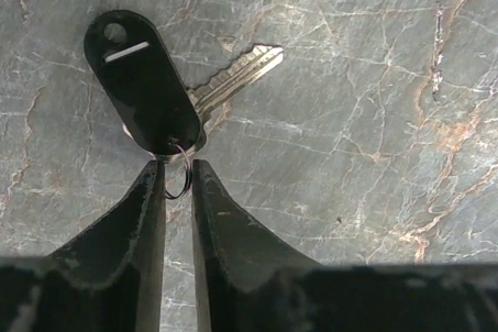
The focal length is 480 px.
the silver key at 241,74 L/R:
Right
range to the silver key at 241,74:
5.4 in
